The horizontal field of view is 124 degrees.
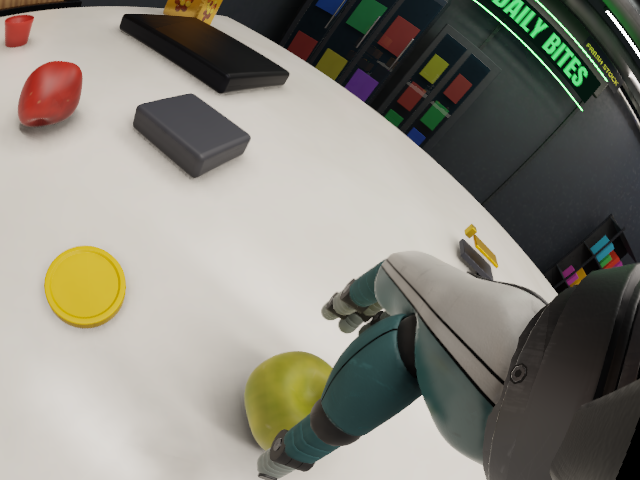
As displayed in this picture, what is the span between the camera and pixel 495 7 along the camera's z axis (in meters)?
2.375

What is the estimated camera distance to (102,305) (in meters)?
0.192

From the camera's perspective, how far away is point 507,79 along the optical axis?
308.1cm

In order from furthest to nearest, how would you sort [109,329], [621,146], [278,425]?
[621,146] → [109,329] → [278,425]

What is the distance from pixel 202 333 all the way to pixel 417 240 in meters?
0.470

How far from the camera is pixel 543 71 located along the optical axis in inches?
109.99

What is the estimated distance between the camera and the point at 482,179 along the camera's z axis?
3.931m

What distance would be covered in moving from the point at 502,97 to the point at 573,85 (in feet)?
3.527

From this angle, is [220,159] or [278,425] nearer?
[278,425]

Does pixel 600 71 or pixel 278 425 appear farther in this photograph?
pixel 600 71

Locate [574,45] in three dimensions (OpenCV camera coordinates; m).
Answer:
(3.219, -2.460, 2.170)

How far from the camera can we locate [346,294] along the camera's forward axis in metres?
0.172

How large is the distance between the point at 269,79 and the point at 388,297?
27.82 inches

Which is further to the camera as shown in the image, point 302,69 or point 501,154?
point 501,154

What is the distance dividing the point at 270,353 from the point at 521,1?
4.378m

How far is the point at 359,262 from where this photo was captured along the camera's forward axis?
1.410ft

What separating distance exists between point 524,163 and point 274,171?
14.555 feet

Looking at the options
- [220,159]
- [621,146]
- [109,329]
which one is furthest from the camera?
[621,146]

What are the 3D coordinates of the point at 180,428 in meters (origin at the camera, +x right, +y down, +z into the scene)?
(-0.105, 0.142, 0.175)

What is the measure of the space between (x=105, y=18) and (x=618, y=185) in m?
5.927

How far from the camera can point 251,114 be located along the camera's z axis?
21.63 inches

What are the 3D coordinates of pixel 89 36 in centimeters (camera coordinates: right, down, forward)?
(-53.8, -47.5, 42.5)

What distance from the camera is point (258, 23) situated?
10.205 feet
